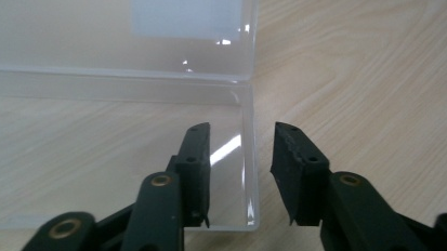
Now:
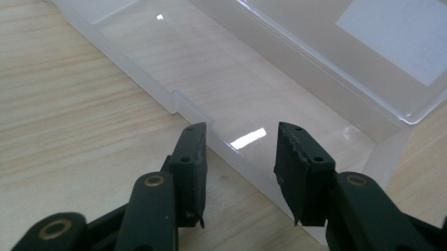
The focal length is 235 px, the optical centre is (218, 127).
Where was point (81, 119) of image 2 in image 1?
[82, 137]
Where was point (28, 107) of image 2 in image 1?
[34, 137]
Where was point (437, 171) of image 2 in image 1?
[404, 113]
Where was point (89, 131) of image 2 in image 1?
[90, 145]
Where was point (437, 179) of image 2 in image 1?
[405, 120]
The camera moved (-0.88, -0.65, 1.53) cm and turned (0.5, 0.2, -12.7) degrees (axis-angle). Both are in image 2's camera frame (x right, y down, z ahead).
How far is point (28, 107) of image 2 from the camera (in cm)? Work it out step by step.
In image 1: (34, 137)
Lens distortion: small
Corrected for the turn = (34, 137) rotated by (-0.5, -0.2, 12.7) degrees = (35, 98)
Parallax in y = 98 - 107 = -9 px, too small to triangulate
Depth ≈ 11.1 cm
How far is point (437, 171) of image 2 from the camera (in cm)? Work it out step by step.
In image 1: (404, 113)
Lens distortion: small
Corrected for the turn = (404, 113) rotated by (-0.5, -0.2, 12.7) degrees = (401, 156)
Parallax in x = 401 - 437 = -36 px
Pixels from centre = 401 - 218 = 183 px
Depth = (focal length * move right - pixels from centre * move ahead) / parallax = (235 * (-0.88) - 183 * 1.53) / (-36) = (-206.8 - 279.99) / (-36) = -486.79 / (-36) = 13.5 cm
